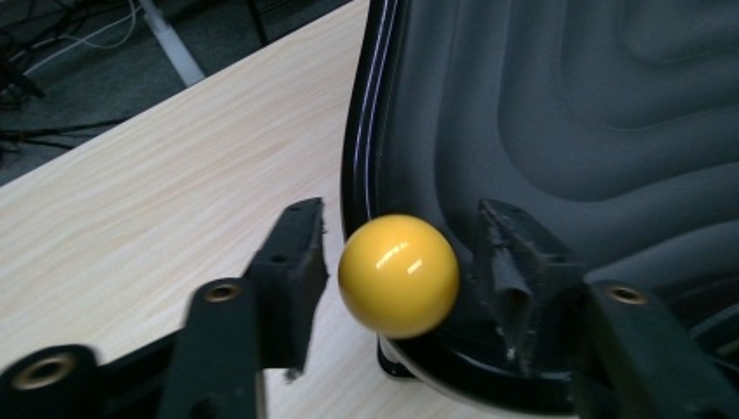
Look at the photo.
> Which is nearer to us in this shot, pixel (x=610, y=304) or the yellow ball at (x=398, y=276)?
pixel (x=610, y=304)
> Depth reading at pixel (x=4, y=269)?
26.4 cm
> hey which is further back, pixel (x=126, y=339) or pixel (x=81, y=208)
pixel (x=81, y=208)
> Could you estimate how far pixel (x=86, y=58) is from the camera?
137.9 cm
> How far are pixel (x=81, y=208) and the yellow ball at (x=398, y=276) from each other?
30.0 cm
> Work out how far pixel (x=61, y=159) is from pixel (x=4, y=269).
9.7 cm
